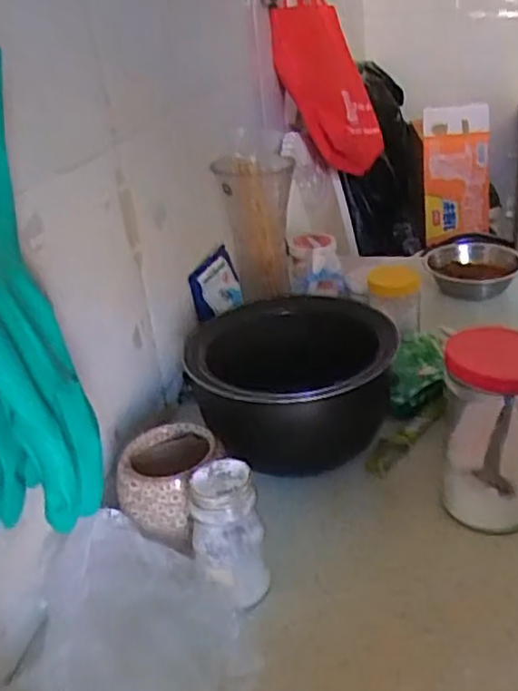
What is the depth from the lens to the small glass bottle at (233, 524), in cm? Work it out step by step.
Edge pixels: (219, 458), (239, 608)
True span across the view ≈ 12.7 cm
Span in the image = √((239 − 219)² + (608 − 458)²) = 151 px
Focal length ≈ 680 px
Distance from the camera = focal length × true span / span in the image = 680 × 12.7 / 151 = 57.2 cm
